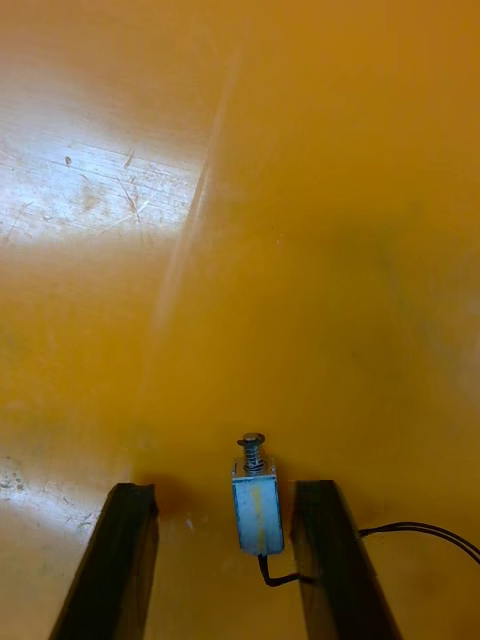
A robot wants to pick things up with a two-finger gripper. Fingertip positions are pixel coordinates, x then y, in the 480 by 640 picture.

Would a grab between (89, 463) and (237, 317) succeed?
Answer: No

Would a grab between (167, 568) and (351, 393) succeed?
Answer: Yes

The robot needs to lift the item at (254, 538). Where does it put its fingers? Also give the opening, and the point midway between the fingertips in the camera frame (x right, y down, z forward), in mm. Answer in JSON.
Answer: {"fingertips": [[191, 486], [320, 480]], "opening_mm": 34, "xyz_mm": [7, 45, 102]}

